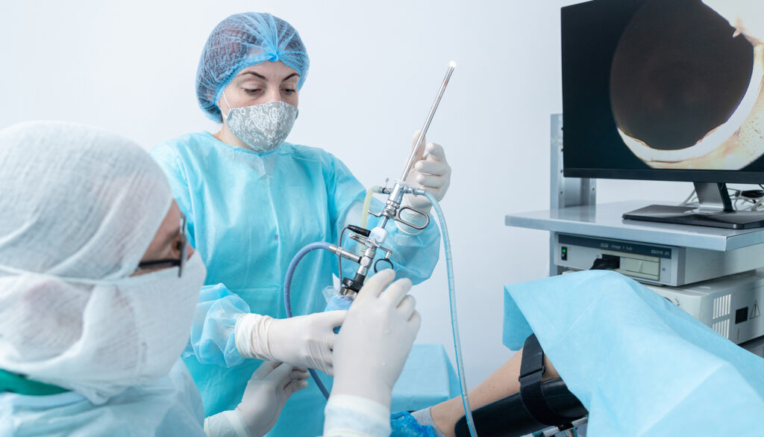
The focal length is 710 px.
Give me the direct distance from the blue rubber hose seen at column 289, row 301 to the metal endoscope shaft seen at column 426, row 123. I need it in centimetres. Answer: 36.8
How wide should I open the fingers to get around the metal endoscope shaft? I need it in centimetres. Answer: 0.8
How far does the camera sit from the white latex glove seen at column 376, row 340? I need it in centimetres. Answer: 90.5
